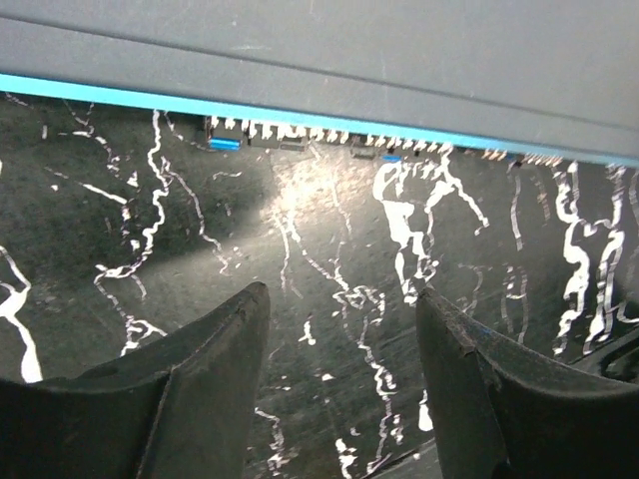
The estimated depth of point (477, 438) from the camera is 3.0 in.
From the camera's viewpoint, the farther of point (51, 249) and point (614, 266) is point (614, 266).
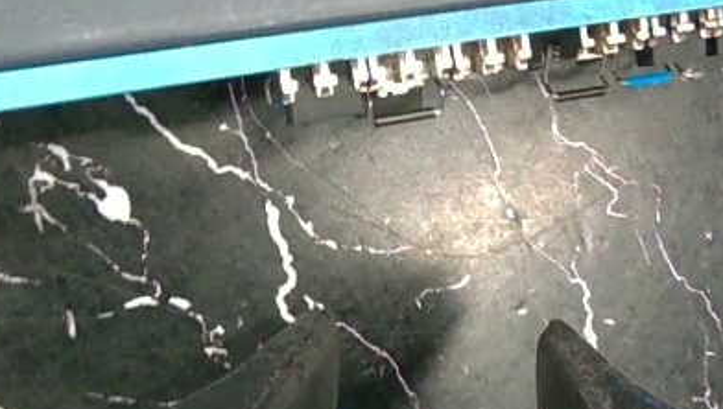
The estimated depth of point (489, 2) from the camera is 4.8 in.
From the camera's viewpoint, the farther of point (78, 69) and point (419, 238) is point (419, 238).
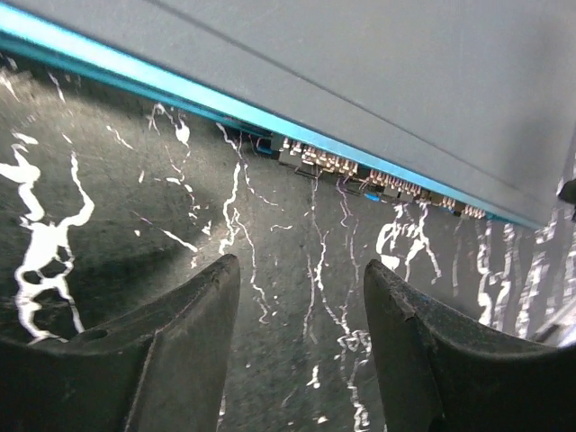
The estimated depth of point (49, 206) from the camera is 5.3 in.
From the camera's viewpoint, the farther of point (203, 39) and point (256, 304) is point (256, 304).
